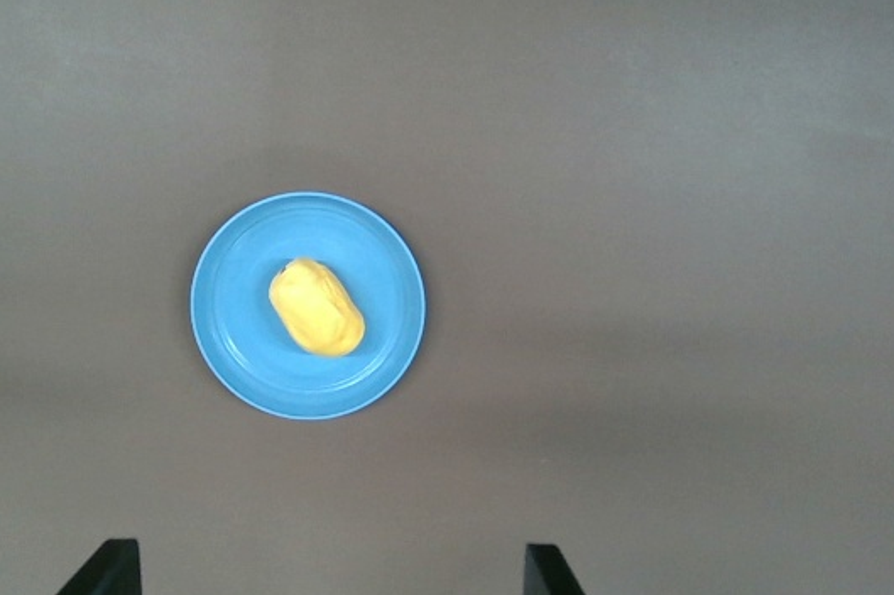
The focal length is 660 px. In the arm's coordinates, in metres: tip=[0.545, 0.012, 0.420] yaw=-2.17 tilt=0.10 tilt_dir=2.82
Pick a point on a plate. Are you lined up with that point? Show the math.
Plate: pixel (222, 337)
Going straight down, the gripper lands at: (350, 288)
Gap right in the image ≈ -0.113 m
Gap up in the image ≈ -0.041 m
Image right, in the arm's axes = (cos(yaw), sin(yaw)) = (cos(-2.17), sin(-2.17)) = (-0.564, -0.826)
Image up, in the arm's axes = (-sin(yaw), cos(yaw)) = (0.826, -0.564)
Move = gap right · image right + gap up · image up = -0.113 · (-0.564, -0.826) + (-0.041) · (0.826, -0.564) = (0.030, 0.116) m
Target = tip + move = (0.545, 0.012) + (0.030, 0.116) = (0.575, 0.128) m
Distance to move = √(0.030² + 0.116²) = 0.120 m
Lined up (within 0.02 m)? 0.120 ≥ 0.02, so no
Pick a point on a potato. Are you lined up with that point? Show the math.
Potato: pixel (316, 306)
Going straight down, the gripper lands at: (350, 288)
Gap right in the image ≈ -0.027 m
Gap up in the image ≈ -0.007 m
Image right, in the arm's axes = (cos(yaw), sin(yaw)) = (cos(-2.17), sin(-2.17)) = (-0.564, -0.826)
Image up, in the arm's axes = (-sin(yaw), cos(yaw)) = (0.826, -0.564)
Move = gap right · image right + gap up · image up = -0.027 · (-0.564, -0.826) + (-0.007) · (0.826, -0.564) = (0.009, 0.026) m
Target = tip + move = (0.545, 0.012) + (0.009, 0.026) = (0.554, 0.038) m
Distance to move = √(0.009² + 0.026²) = 0.028 m
Lined up (within 0.02 m)? 0.028 ≥ 0.02, so no
